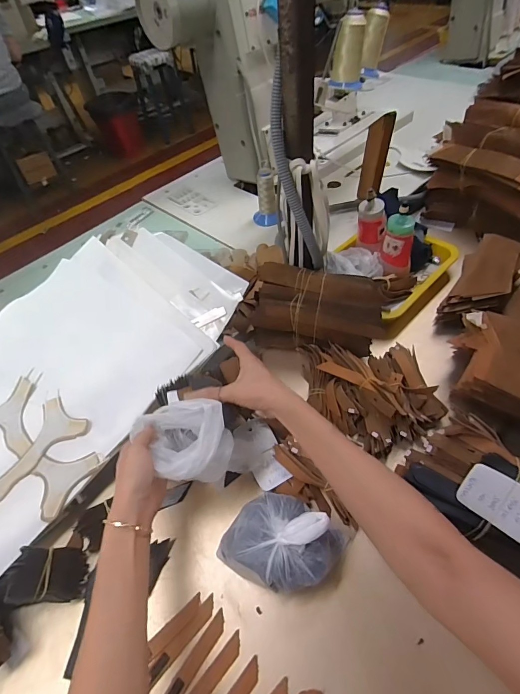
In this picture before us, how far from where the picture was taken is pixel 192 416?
419 millimetres

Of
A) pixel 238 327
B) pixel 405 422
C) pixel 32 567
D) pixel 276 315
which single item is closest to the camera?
pixel 32 567

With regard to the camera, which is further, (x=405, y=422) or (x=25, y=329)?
(x=25, y=329)

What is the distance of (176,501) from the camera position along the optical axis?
0.507 meters

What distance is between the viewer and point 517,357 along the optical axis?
492 mm

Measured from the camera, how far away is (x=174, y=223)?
0.878 m

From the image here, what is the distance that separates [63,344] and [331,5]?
0.995m

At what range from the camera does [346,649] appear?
1.301 ft

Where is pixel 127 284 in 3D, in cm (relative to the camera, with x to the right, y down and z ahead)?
(-22.4, -10.5, 62.6)

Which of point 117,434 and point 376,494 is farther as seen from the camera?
point 117,434

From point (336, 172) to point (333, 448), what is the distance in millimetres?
825

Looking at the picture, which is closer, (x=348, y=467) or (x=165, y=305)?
(x=348, y=467)

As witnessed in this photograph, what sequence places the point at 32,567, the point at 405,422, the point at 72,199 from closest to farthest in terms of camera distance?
the point at 32,567
the point at 405,422
the point at 72,199

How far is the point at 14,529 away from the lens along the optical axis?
1.545ft

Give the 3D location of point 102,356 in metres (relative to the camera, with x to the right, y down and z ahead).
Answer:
(-0.249, 0.015, 0.588)

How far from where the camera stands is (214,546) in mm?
470

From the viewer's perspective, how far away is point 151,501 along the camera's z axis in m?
0.408

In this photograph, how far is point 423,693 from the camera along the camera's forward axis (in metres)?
0.368

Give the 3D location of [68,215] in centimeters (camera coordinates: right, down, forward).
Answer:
(-120.7, -82.7, 234.1)

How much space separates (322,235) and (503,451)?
0.378m

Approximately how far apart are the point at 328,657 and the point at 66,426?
0.440 metres

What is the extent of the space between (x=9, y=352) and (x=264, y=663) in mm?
556

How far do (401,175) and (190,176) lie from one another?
560 millimetres
